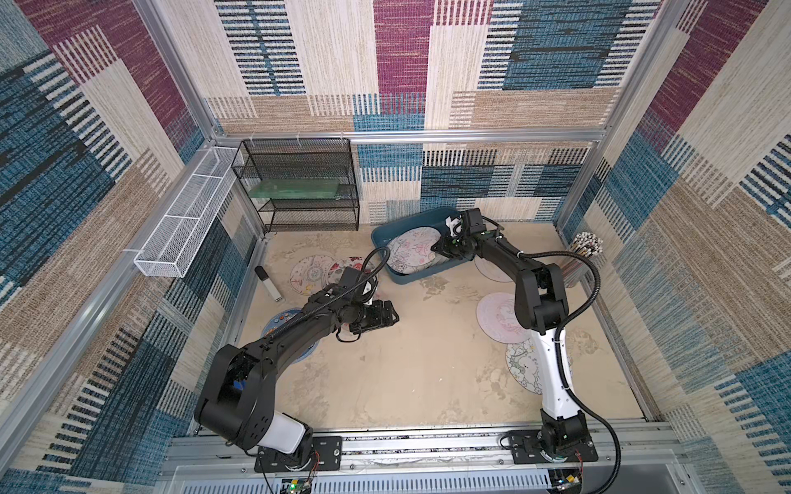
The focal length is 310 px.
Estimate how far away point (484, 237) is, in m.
0.824
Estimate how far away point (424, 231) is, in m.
1.140
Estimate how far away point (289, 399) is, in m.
0.837
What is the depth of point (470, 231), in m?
0.892
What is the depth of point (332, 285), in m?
0.710
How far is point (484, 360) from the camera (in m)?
0.892
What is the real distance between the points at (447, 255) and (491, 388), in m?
0.405
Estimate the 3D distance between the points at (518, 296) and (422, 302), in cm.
39.8
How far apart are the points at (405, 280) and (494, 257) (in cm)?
36.3
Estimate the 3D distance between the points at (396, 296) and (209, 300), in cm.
56.6
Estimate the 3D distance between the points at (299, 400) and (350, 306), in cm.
36.4
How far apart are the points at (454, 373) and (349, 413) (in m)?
0.303
